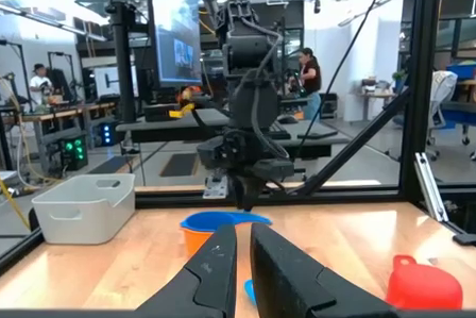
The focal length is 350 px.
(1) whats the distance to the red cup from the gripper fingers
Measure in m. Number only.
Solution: 0.336
